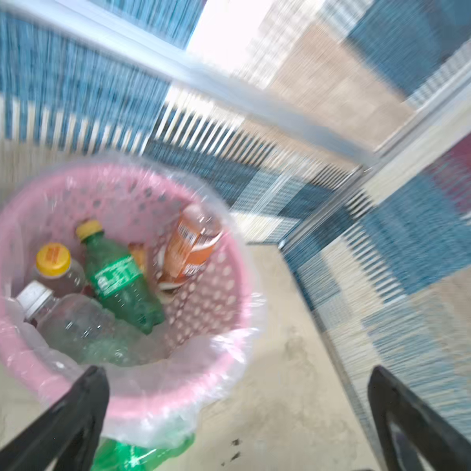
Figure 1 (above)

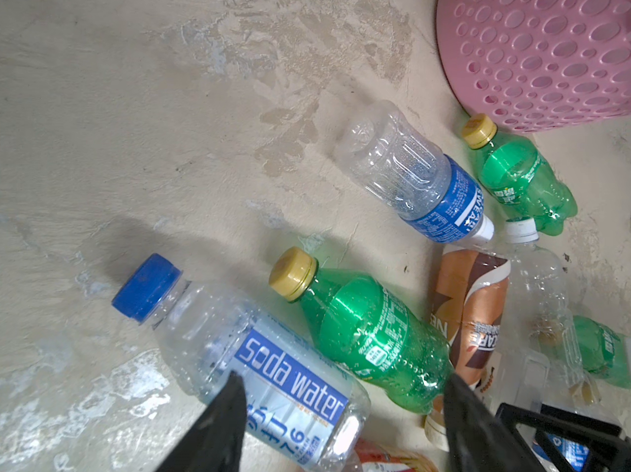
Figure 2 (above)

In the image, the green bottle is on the right.
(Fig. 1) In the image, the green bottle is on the left.
